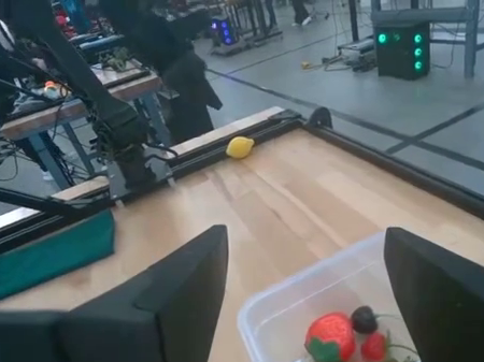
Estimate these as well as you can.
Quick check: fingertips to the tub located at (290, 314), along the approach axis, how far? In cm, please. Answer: 16.0
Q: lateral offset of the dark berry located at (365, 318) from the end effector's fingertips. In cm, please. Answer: 7.8 right
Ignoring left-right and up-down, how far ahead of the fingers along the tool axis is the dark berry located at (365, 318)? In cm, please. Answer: 17.7
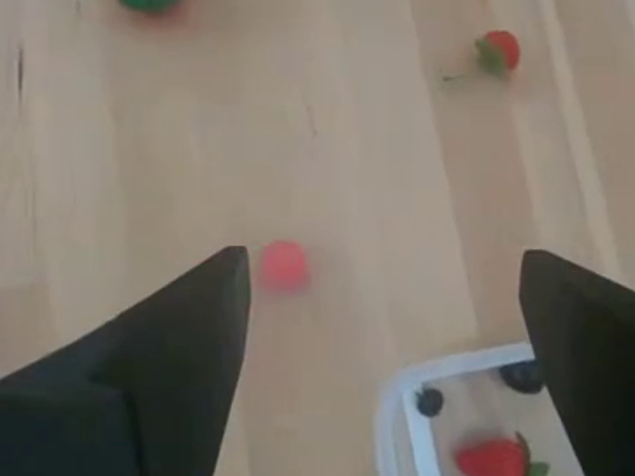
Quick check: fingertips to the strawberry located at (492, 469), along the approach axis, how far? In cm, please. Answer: 14.2
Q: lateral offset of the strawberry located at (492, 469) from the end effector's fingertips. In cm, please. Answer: 7.9 right
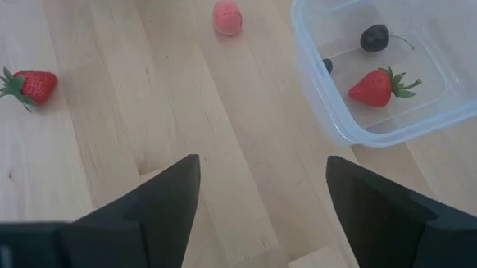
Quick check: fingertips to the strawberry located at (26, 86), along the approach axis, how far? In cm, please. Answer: 14.4
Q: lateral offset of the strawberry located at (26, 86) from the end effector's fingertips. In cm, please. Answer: 21.2 left
